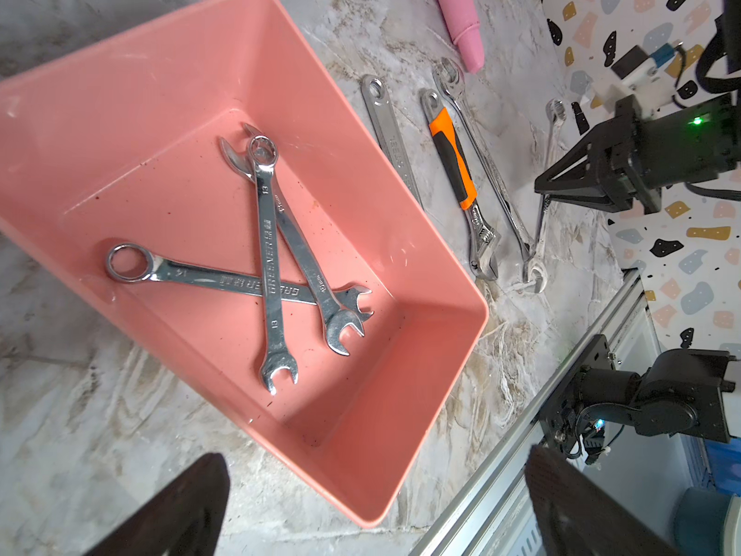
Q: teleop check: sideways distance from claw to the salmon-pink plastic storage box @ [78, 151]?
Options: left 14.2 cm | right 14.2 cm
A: left 14.2 cm
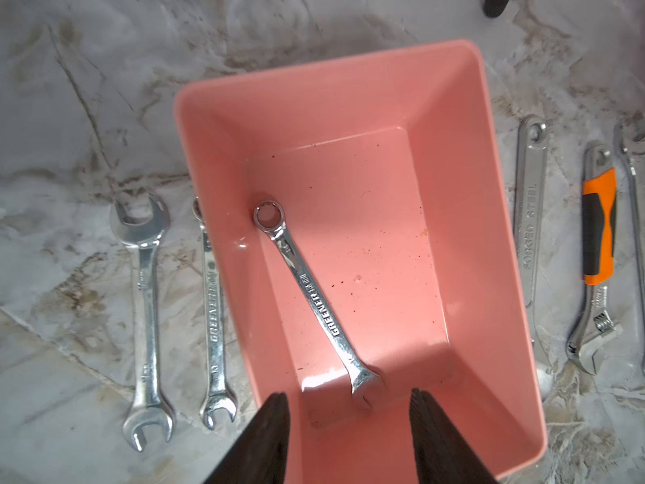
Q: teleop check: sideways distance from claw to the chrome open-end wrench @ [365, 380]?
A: right 1.1 cm
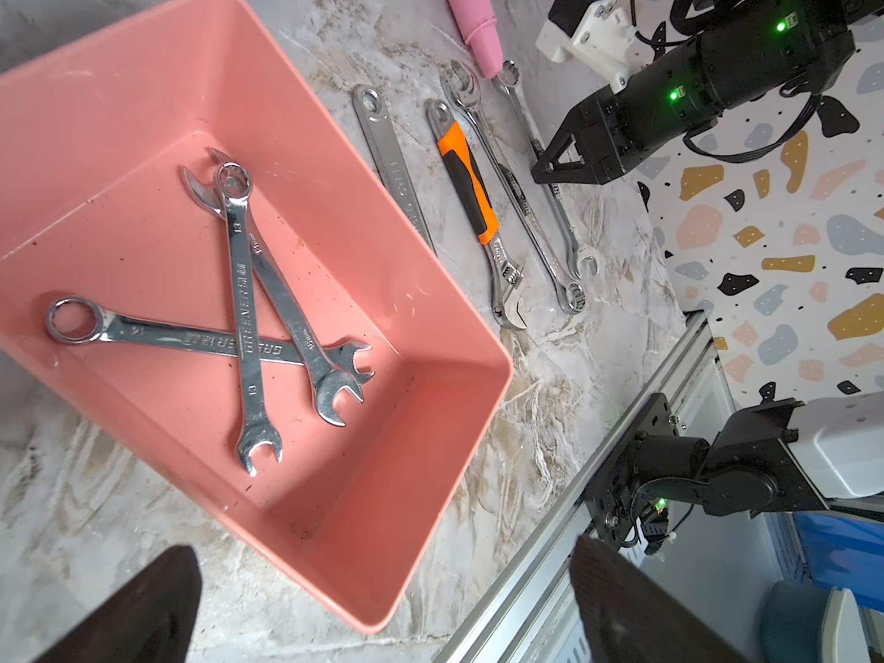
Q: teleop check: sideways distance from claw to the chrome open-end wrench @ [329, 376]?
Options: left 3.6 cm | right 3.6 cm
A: left 3.6 cm
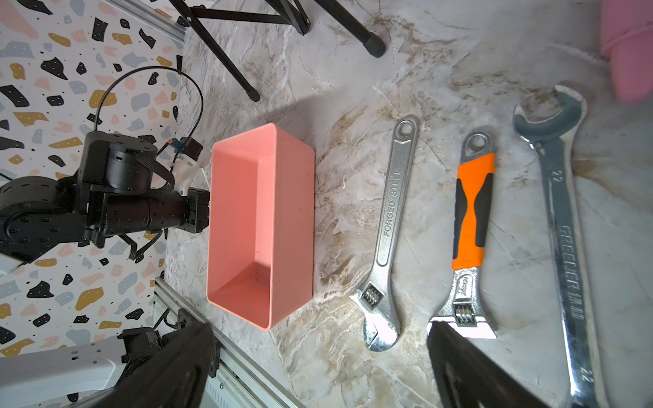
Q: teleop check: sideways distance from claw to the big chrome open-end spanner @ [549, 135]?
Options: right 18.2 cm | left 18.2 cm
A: right 18.2 cm
